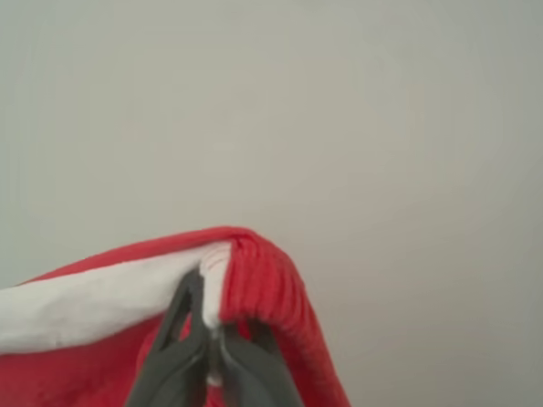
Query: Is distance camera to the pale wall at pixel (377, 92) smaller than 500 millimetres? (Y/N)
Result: Y.
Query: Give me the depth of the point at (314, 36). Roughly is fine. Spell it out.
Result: Two hundred eighty-three millimetres.
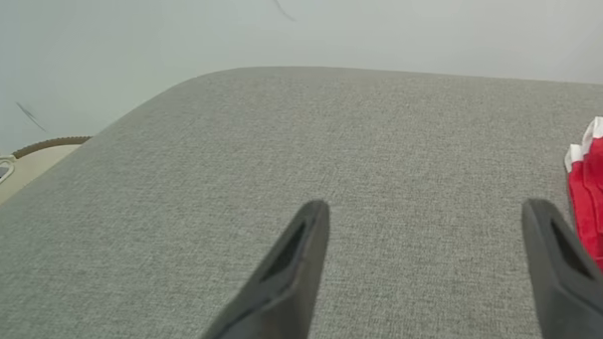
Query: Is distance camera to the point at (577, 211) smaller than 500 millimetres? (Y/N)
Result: Y.
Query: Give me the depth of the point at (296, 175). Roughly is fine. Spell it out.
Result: Two hundred ninety-eight millimetres.
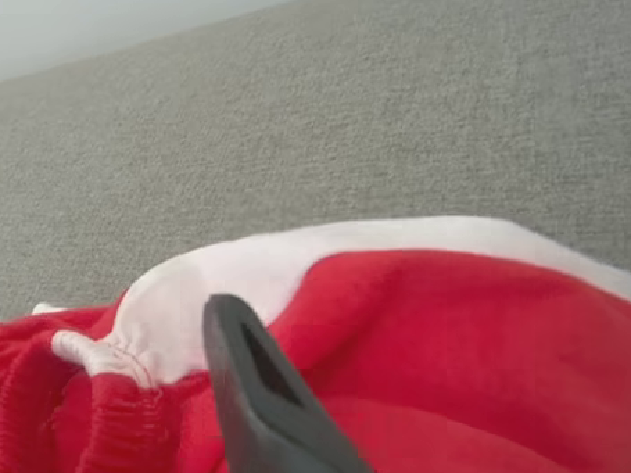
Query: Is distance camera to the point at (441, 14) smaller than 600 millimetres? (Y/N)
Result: Y.
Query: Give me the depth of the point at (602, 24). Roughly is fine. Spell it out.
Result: Two hundred forty millimetres.
